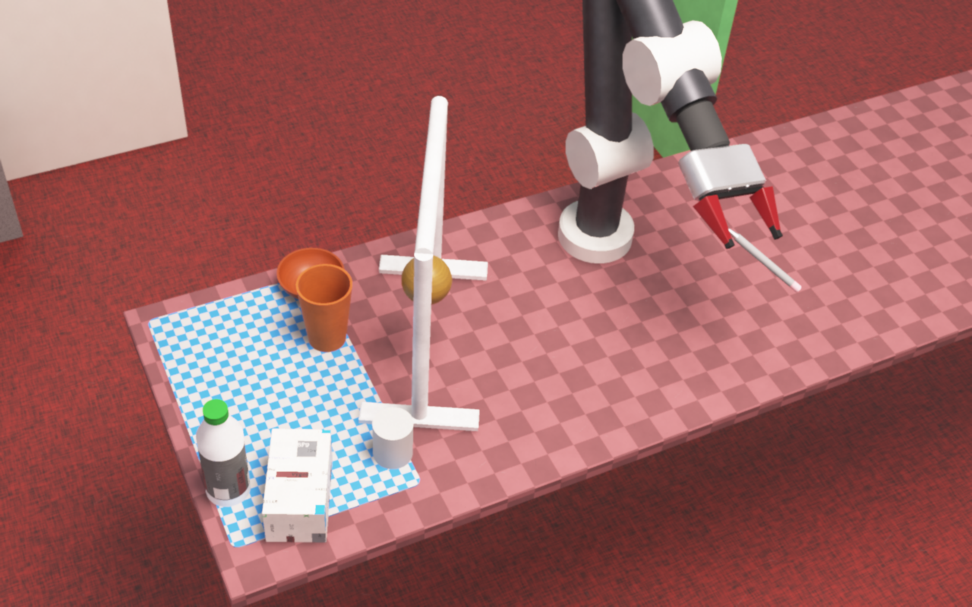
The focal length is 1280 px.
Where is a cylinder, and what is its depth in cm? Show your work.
Position in the image: (392, 438)
Edges: (392, 407), (392, 469)
Span in the image = 469 - 407 = 62 px
Real span: about 8.1 cm
Depth = focal length * real span / span in the image = 1280 * 8.1 / 62 = 167.2 cm
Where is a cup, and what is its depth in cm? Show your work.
Position in the image: (325, 316)
Edges: (324, 264), (324, 351)
Span in the image = 351 - 264 = 87 px
Real span: about 12.3 cm
Depth = focal length * real span / span in the image = 1280 * 12.3 / 87 = 181.0 cm
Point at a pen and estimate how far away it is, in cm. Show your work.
Position in the image: (765, 261)
Edges: (729, 230), (799, 290)
Span in the image = sqrt((799 - 729)^2 + (290 - 230)^2) = 92 px
Real span: about 12.0 cm
Depth = focal length * real span / span in the image = 1280 * 12.0 / 92 = 167.0 cm
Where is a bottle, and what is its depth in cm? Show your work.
Position in the image: (222, 455)
Edges: (199, 456), (244, 449)
Span in the image = sqrt((244 - 199)^2 + (456 - 449)^2) = 46 px
Real span: about 5.5 cm
Depth = focal length * real span / span in the image = 1280 * 5.5 / 46 = 153.0 cm
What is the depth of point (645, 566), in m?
2.510
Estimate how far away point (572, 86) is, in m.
3.514
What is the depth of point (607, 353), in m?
1.828
